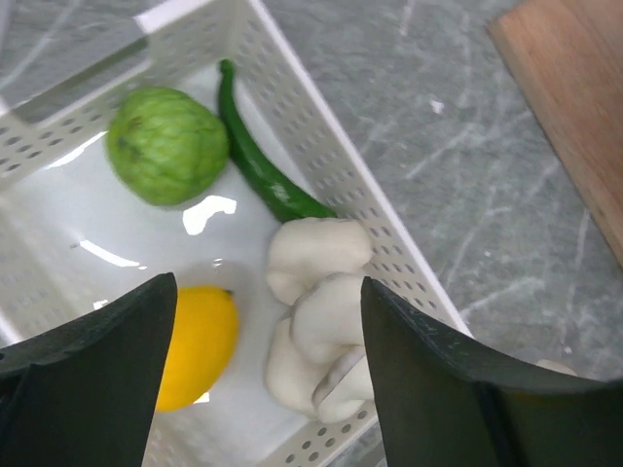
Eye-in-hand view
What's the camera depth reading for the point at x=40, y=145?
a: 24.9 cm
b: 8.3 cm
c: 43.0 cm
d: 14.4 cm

a

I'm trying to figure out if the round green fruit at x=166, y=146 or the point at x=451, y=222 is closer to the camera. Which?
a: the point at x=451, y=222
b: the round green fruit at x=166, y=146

b

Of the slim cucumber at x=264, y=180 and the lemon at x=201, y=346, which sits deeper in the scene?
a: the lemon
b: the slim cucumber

b

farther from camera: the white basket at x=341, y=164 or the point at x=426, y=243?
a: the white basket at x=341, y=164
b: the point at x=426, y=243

b

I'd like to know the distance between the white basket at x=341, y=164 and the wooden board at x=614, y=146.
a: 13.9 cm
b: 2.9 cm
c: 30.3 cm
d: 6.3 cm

c

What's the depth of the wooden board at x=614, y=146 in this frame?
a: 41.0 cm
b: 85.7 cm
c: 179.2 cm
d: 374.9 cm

a

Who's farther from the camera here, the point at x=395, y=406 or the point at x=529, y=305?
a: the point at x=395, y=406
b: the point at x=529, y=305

b

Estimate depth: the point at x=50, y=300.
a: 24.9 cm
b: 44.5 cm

a

